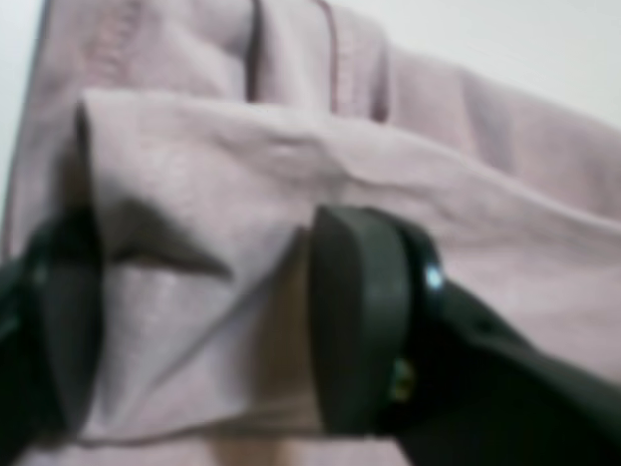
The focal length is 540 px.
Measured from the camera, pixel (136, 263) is 9.9 cm away.
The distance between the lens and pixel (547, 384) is 7.3 cm.
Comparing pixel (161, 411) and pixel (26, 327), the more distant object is pixel (161, 411).
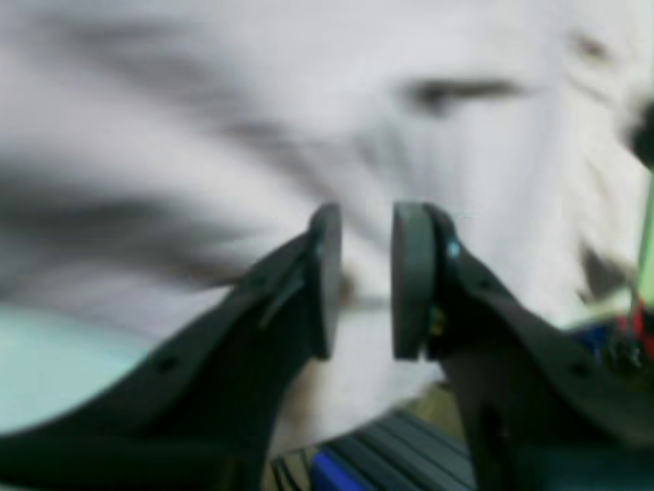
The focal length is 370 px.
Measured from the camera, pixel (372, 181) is 18.0 cm away.
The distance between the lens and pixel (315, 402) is 17.2 cm.
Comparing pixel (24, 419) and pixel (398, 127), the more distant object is pixel (398, 127).
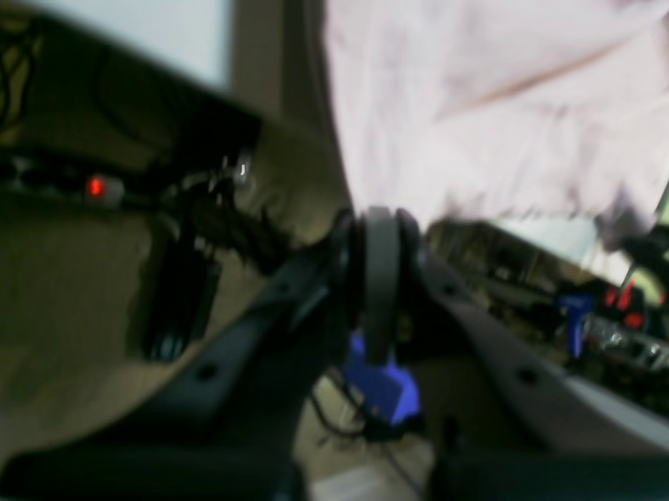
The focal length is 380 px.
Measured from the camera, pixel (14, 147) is 65.4 cm away.
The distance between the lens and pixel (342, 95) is 13.8 cm.
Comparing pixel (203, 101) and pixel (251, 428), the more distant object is pixel (203, 101).
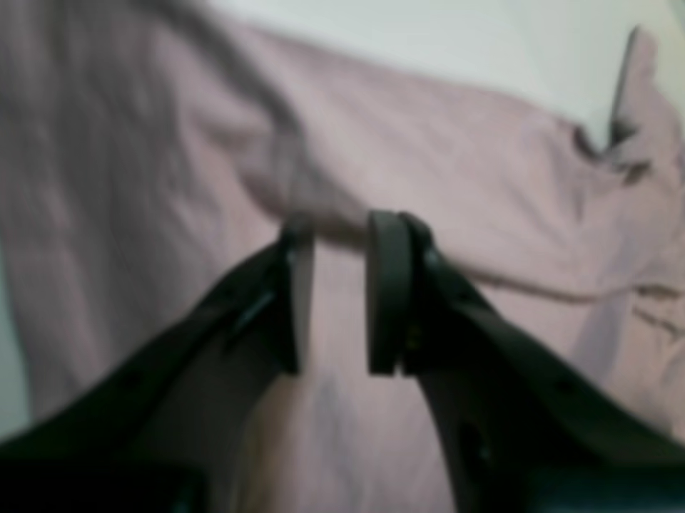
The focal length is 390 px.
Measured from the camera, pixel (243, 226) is 16.2 cm away.
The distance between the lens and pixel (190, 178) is 15.2 cm.
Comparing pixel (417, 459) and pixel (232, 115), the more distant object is pixel (417, 459).
